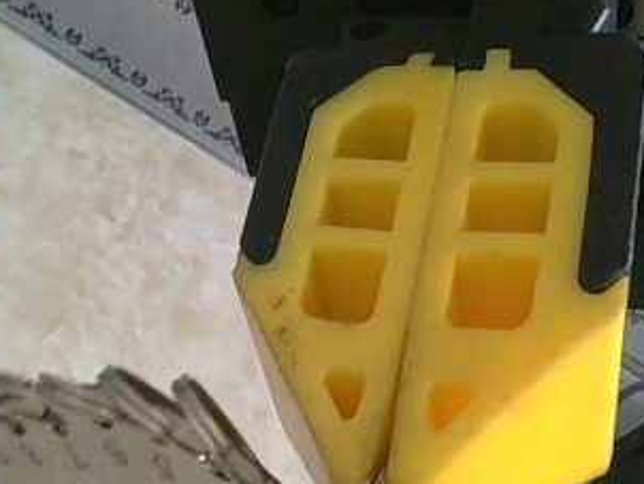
nearer the camera, the spot at pixel column 440, row 305 or the spot at pixel column 18, row 199	spot at pixel column 440, row 305
depth of the spot at pixel column 549, row 478 (inches)	4.1
the spot at pixel column 451, row 82 distance from viewpoint (inches)	4.7
the spot at pixel column 62, row 18 camera range (inches)	27.3
distance from camera to the spot at pixel column 75, row 94 (inches)	23.5
camera-to-spot at pixel column 22, row 160 distance (inches)	20.7
real distance the spot at pixel column 62, row 18 to the spot at pixel column 22, row 160 (inches)	8.3
